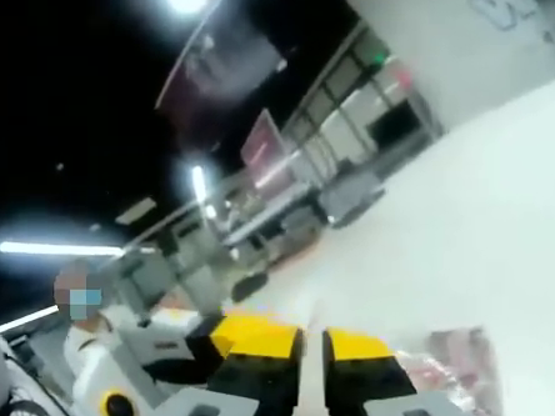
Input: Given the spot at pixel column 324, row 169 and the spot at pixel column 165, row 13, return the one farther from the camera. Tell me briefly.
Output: It's the spot at pixel column 324, row 169.
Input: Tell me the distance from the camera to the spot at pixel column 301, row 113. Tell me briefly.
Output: About 15.9 ft.
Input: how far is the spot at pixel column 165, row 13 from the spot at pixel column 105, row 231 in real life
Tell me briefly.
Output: Approximately 14.1 ft.
